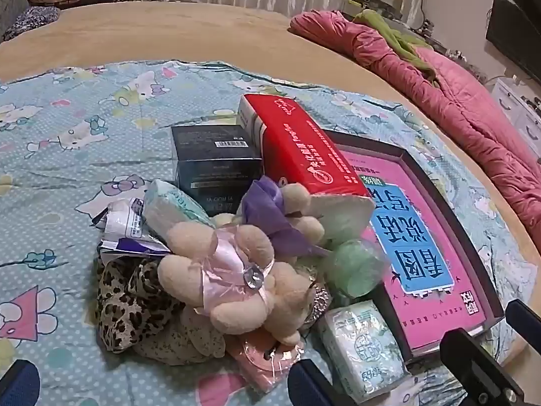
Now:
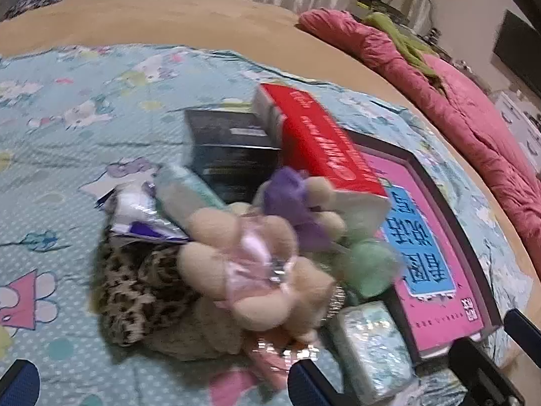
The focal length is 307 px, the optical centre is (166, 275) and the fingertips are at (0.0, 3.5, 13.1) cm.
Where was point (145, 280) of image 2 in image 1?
[133, 292]
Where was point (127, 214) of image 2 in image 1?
[115, 231]
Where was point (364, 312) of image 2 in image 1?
[353, 312]
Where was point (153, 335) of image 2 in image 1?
[142, 342]
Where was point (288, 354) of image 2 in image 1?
[273, 356]
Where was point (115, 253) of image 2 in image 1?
[106, 267]
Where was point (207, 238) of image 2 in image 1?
[184, 250]
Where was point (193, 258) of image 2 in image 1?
[171, 269]
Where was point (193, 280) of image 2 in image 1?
[172, 289]
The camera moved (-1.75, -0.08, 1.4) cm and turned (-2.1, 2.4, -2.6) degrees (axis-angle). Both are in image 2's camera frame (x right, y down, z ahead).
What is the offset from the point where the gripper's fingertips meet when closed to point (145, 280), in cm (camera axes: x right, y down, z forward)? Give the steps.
In image 1: (133, 292)
Lens distortion: small
Corrected for the turn = (133, 292) rotated by (2.1, -2.4, 2.6) degrees = (119, 279)
Parallax in x = 119 − 145 = -26 px
Pixels from centre = 119 − 166 = -47 px
Depth = (focal length × move right − pixels from centre × move ahead) ÷ parallax = (307 × (-1.75) − (-47) × 1.4) ÷ (-26) = (-537.25 − (-65.8)) ÷ (-26) = -471.45 ÷ (-26) = 18.1 cm
Right of the camera = (x − centre x) × depth ÷ focal length = (145 − 166) × 18.1 ÷ 307 = -1.2 cm
Down from the camera = (y − centre y) × depth ÷ focal length = (280 − 275) × 18.1 ÷ 307 = 0.3 cm
From the fingertips = (right, down, depth) − fingertips = (-1.2, 0.3, 18.1) − (0.0, 3.5, 13.1) = (-1.2, -3.2, 5.0) cm
Between the fingers? no
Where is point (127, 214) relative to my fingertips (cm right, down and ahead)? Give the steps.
In image 1: (115, 231)
Lens distortion: small
Corrected for the turn = (115, 231) rotated by (2.1, -2.4, 2.6) degrees = (104, 216)
Parallax in x = 104 − 127 = -23 px
Pixels from centre = 104 − 166 = -62 px
Depth = (focal length × move right − pixels from centre × move ahead) ÷ parallax = (307 × (-1.75) − (-62) × 1.4) ÷ (-23) = (-537.25 − (-86.8)) ÷ (-23) = -450.45 ÷ (-23) = 19.6 cm
Right of the camera = (x − centre x) × depth ÷ focal length = (127 − 166) × 19.6 ÷ 307 = -2.5 cm
Down from the camera = (y − centre y) × depth ÷ focal length = (214 − 275) × 19.6 ÷ 307 = -3.9 cm
From the fingertips = (right, down, depth) − fingertips = (-2.5, -3.9, 19.6) − (0.0, 3.5, 13.1) = (-2.5, -7.4, 6.5) cm
Between the fingers? no
